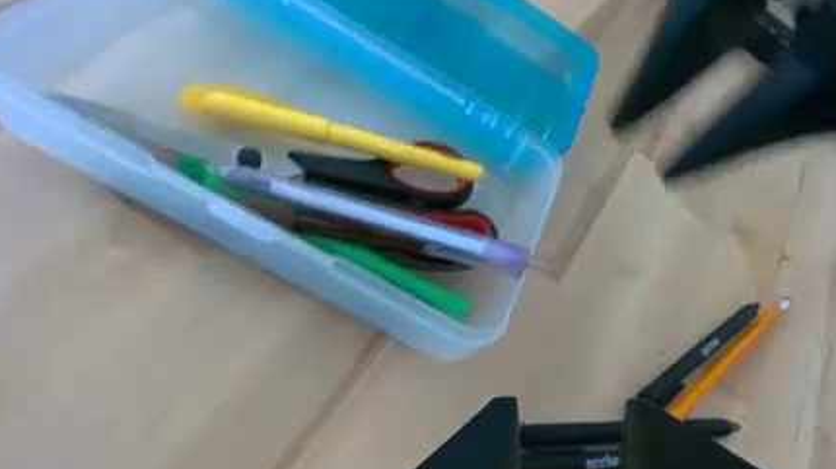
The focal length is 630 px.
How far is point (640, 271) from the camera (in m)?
0.381
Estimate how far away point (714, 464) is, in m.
0.079
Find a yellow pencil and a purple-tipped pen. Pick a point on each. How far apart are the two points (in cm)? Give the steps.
Yellow pencil: pixel (308, 135), depth ~ 28.2 cm
Purple-tipped pen: pixel (397, 222), depth ~ 27.1 cm
Offset across the image ~ 5.9 cm
Depth offset = 28.2 - 27.1 = 1.1 cm
Straight-line distance = sqrt(offset across the image**2 + depth offset**2) = sqrt(5.9**2 + 1.1**2) = 6.0 cm
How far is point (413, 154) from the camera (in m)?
0.296
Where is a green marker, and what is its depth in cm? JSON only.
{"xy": [364, 261], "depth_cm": 27.2}
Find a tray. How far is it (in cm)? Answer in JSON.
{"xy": [102, 164], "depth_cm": 23.7}
